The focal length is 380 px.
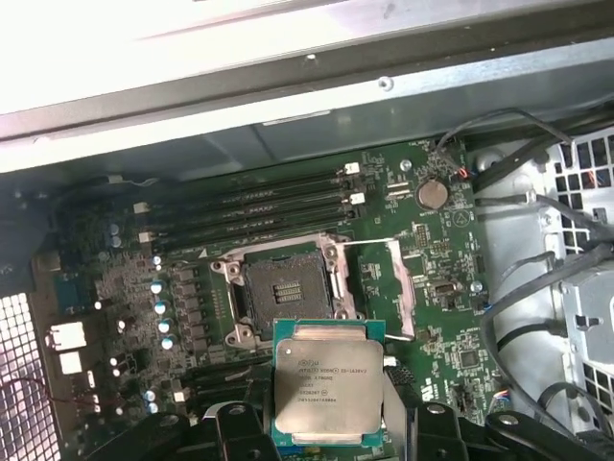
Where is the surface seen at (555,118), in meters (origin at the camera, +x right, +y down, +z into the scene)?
(0.176, -0.082, 0.264)

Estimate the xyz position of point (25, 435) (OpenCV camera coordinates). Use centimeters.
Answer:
(-16.9, 12.0, 22.6)

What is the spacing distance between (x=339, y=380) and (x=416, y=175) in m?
0.176

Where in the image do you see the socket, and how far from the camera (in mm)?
[285,293], 277 mm

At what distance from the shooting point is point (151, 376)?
0.285m

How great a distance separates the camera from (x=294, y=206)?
275 millimetres

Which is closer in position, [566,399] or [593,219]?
[593,219]

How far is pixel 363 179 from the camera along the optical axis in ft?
0.904

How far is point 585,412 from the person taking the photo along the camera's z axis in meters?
0.289

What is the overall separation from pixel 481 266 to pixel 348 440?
175 mm

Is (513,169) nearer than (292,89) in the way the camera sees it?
No

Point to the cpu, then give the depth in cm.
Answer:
(325, 385), 14.6 cm

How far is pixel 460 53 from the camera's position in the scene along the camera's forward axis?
0.123 meters

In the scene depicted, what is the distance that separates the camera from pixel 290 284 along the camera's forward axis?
0.909 feet

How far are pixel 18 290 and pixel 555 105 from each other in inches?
14.44

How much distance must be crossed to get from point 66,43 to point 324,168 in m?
0.228

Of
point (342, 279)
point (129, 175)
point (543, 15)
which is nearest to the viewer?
point (543, 15)

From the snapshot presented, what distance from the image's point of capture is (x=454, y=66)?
123 millimetres

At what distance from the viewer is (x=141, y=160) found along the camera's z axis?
0.206m
